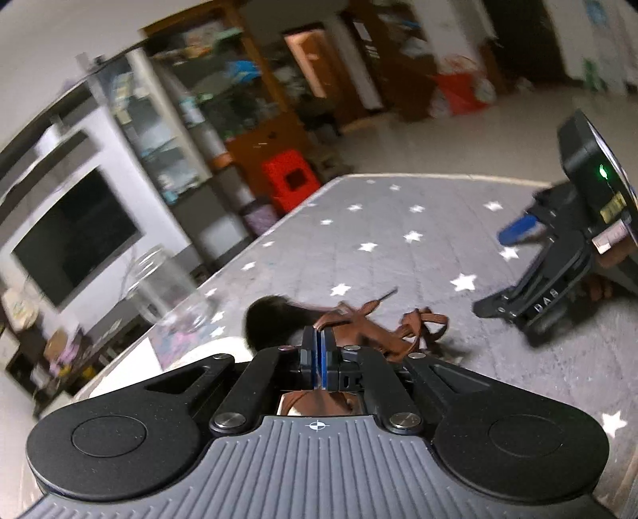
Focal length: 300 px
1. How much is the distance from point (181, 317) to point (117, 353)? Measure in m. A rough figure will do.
1.7 meters
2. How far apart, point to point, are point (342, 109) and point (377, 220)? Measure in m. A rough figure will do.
4.4 meters
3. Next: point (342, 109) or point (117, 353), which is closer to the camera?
point (117, 353)
